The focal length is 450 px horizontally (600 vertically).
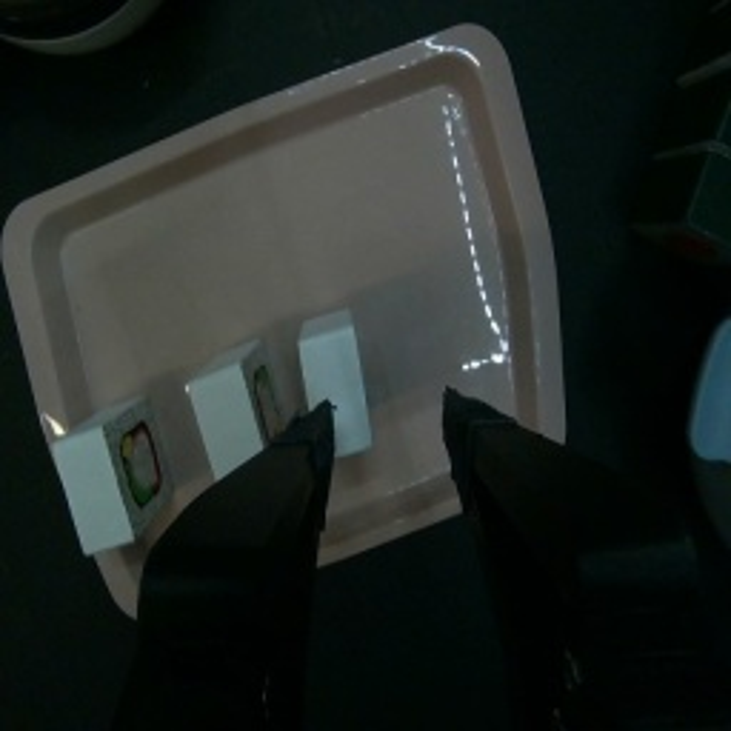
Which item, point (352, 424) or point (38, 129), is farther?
point (38, 129)

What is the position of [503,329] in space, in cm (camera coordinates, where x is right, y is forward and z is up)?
(6.2, 20.6, 1.2)

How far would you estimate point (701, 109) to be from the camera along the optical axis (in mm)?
175

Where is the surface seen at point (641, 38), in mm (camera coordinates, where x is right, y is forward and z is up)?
(121, 196, 108)

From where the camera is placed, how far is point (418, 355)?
0.208 m

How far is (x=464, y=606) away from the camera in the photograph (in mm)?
220

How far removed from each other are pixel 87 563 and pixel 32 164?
144 mm

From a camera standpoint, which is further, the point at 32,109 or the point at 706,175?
the point at 32,109

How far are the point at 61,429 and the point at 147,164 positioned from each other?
9.7cm

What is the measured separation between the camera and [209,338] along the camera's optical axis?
207 mm

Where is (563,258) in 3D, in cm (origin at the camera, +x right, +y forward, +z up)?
(9.0, 20.5, 3.6)

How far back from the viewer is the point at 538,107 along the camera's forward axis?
19.9 centimetres

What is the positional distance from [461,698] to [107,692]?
0.181 m

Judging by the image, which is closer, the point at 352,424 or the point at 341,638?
the point at 352,424

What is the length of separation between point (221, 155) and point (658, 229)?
18.7cm

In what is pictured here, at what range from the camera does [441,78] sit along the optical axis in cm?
19.4

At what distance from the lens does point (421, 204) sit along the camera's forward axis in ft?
0.661

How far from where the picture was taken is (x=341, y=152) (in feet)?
0.655

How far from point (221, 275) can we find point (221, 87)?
0.062 m

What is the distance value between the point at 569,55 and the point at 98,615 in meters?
0.301

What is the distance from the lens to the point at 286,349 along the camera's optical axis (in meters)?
0.207
